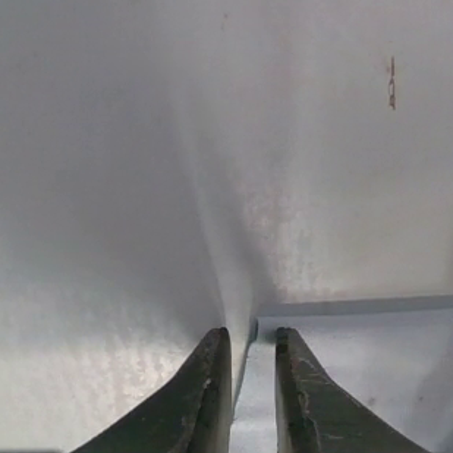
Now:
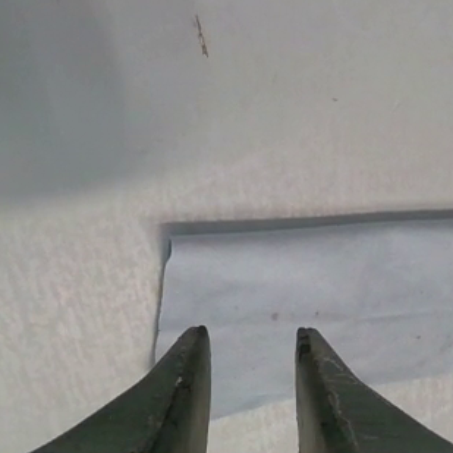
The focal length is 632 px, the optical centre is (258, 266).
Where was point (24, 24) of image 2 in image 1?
[173, 56]
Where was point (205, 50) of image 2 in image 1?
[393, 102]
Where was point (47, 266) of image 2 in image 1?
[153, 336]
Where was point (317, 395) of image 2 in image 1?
on the gripper
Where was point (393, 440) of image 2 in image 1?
on the gripper
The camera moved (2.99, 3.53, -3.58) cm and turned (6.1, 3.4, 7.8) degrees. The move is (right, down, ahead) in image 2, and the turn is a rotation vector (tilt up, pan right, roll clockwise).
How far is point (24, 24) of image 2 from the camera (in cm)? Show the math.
Same point in image 1: (173, 56)
Lens distortion: small
Without the rotation = (173, 56) rotated by (-6.1, -3.4, -7.8) degrees = (115, 142)
Parallax in y = 142 - 24 = 118 px
Pixels from centre = 142 - 266 = -124 px
Depth = (focal length × move down - pixels from centre × move ahead) / parallax = (632 × 3.53 - (-124) × (-3.58)) / 118 = (2230.96 - 443.92) / 118 = 1787.04 / 118 = 15.1 cm
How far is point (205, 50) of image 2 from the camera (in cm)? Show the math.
Same point in image 1: (393, 102)
Lens distortion: small
Without the rotation = (393, 102) rotated by (-6.1, -3.4, -7.8) degrees = (334, 160)
Parallax in x = 334 - 205 = 129 px
Pixels from centre = 334 - 258 = 76 px
Depth = (focal length × move right - pixels from centre × move ahead) / parallax = (632 × 2.99 - 76 × (-3.58)) / 129 = (1889.68 - (-272.08)) / 129 = 2161.76 / 129 = 16.8 cm
